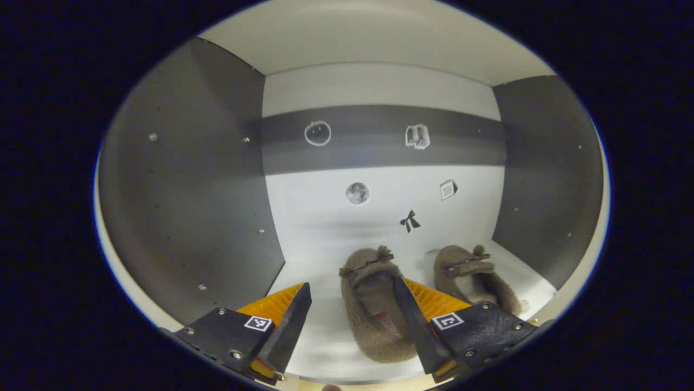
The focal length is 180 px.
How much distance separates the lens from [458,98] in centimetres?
23.7

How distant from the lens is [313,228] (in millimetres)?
325

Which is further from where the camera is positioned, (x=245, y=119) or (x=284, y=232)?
(x=284, y=232)

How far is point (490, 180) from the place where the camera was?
0.936 feet

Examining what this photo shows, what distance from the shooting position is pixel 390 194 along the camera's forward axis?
30.1 cm

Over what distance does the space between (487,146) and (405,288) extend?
35.1cm

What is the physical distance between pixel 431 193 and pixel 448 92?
0.234 metres

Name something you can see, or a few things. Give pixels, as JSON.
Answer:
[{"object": "shoe cabinet", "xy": [184, 207]}]

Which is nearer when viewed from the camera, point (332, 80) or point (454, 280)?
point (454, 280)

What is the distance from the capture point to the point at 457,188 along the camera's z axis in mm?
294

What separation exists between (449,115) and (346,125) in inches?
7.78

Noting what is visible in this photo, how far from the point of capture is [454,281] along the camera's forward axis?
169mm

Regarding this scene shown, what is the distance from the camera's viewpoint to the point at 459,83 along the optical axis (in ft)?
0.736

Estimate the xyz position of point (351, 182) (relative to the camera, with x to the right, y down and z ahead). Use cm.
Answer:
(0.7, -2.7, 29.6)

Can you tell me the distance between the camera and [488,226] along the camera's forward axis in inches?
12.60

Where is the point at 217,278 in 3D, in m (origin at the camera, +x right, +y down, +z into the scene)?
(-0.149, 0.106, 0.135)

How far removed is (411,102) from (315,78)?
0.583 feet

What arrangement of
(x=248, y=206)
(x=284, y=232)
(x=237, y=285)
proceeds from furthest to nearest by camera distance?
(x=284, y=232)
(x=248, y=206)
(x=237, y=285)
